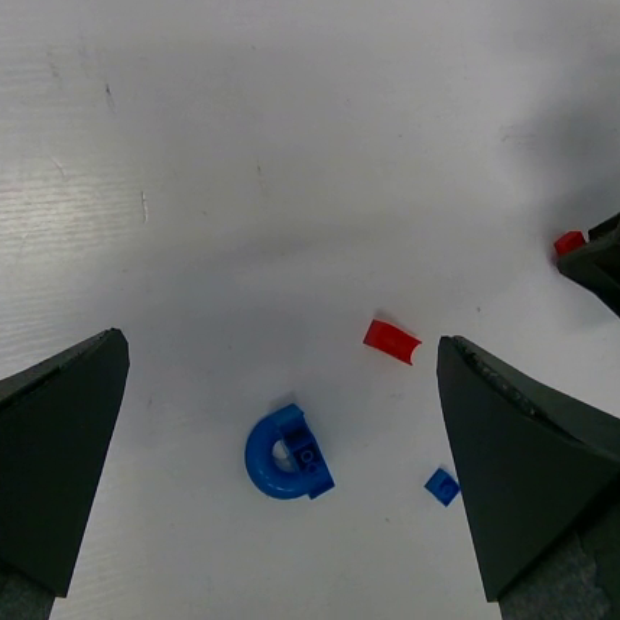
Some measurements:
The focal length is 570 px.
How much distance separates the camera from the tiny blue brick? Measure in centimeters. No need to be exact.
35 centimetres
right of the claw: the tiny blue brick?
Yes
